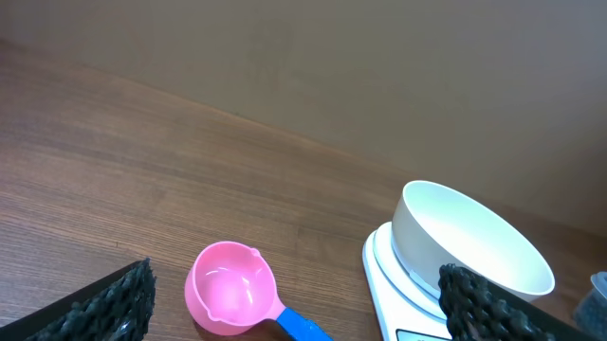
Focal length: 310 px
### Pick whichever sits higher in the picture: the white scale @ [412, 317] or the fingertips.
the fingertips

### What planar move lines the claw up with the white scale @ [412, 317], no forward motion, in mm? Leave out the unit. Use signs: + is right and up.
(+106, -188)

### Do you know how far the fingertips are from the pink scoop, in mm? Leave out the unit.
195

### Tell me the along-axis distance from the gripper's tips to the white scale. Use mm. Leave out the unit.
135

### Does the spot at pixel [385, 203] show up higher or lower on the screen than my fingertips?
higher

